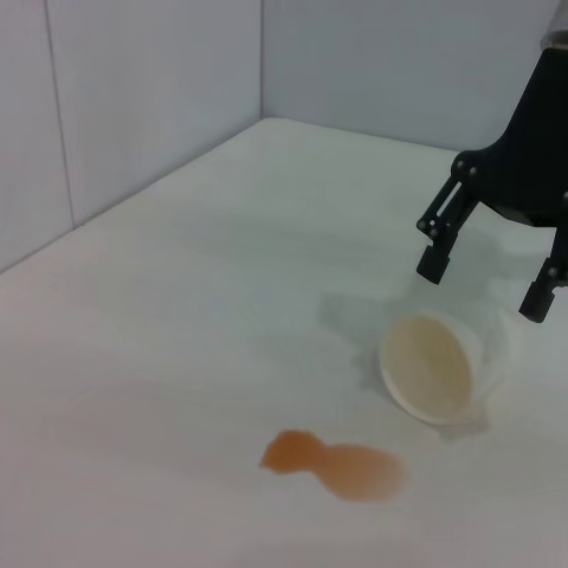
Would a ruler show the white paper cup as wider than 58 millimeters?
yes

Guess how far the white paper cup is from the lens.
Close to 484 millimeters.

